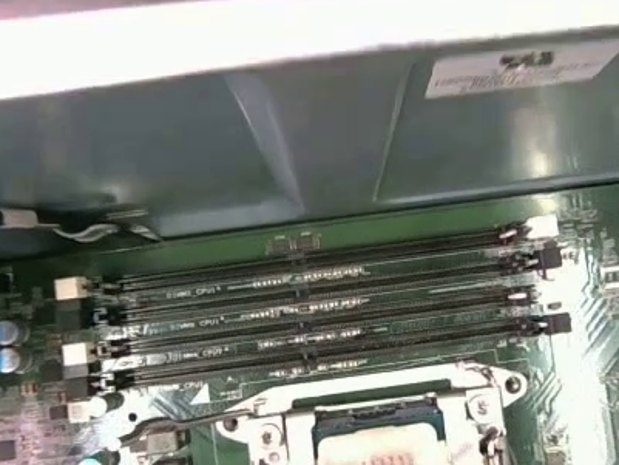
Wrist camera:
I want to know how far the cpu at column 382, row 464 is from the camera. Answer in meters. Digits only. 0.188
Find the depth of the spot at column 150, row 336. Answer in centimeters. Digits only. 20.3
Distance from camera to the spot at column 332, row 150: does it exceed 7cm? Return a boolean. true
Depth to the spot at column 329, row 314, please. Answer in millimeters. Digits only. 201
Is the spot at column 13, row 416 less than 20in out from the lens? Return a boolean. true
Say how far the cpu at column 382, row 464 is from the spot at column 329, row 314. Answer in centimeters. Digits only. 5.1
